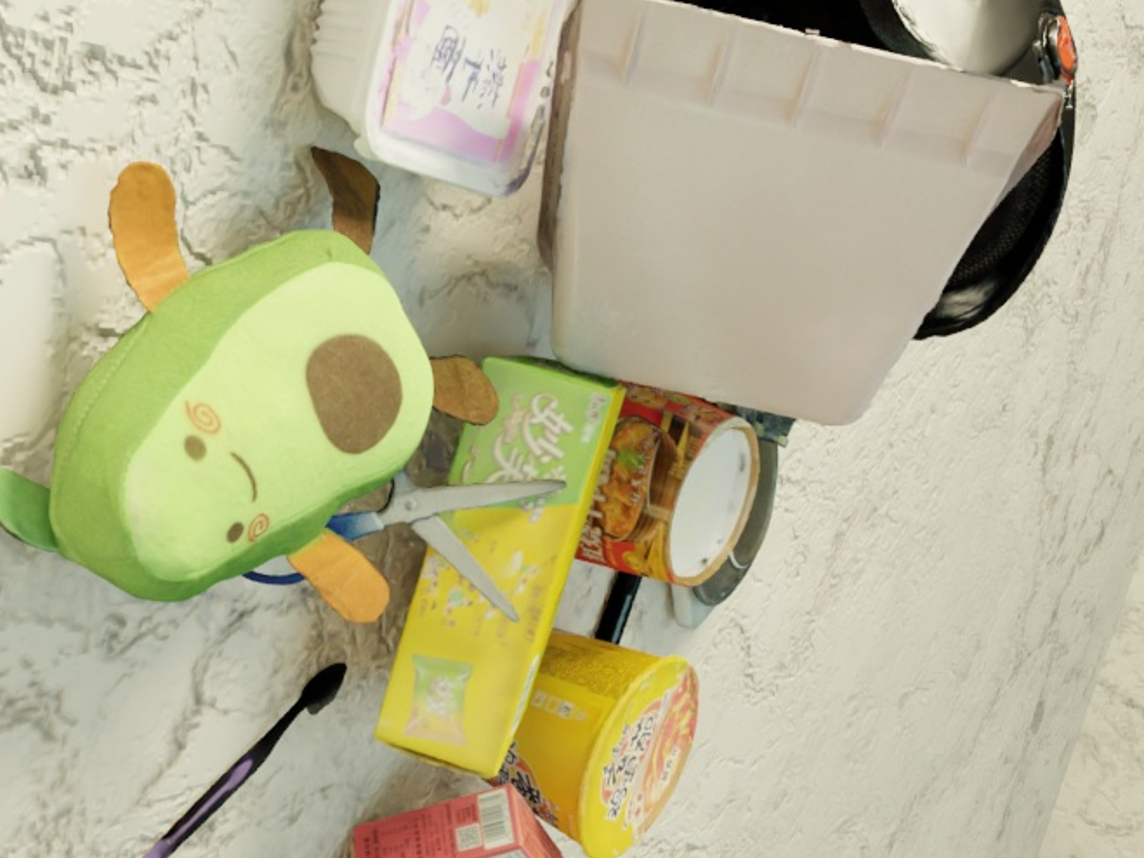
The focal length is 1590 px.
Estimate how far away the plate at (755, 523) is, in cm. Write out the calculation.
Edges: (758, 411), (710, 609)
True size ≈ 15.1 cm
Size in pixels = √((758 - 710)² + (609 - 411)²) = 204 px
Depth = focal length · true size / size in pixels = 1590 · 15.1 / 204 = 117.7 cm
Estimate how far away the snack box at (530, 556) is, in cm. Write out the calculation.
Edges: (554, 364), (431, 761)
True size ≈ 22.6 cm
Size in pixels = √((554 - 431)² + (761 - 364)²) = 416 px
Depth = focal length · true size / size in pixels = 1590 · 22.6 / 416 = 86.4 cm
